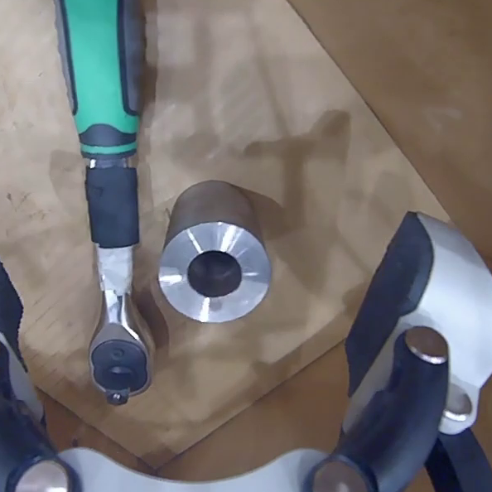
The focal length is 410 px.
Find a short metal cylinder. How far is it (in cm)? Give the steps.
Position in the image: (213, 275)
Endpoints: (165, 240), (270, 265)
Size in the image = sqrt((270 - 165)^2 + (265 - 240)^2) = 108 px
Physical size ≈ 3.8 cm
Depth = focal length * physical size / size in the image = 410 * 3.8 / 108 = 14.4 cm
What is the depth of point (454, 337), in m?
0.078
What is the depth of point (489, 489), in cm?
7.0
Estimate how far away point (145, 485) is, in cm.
6.3
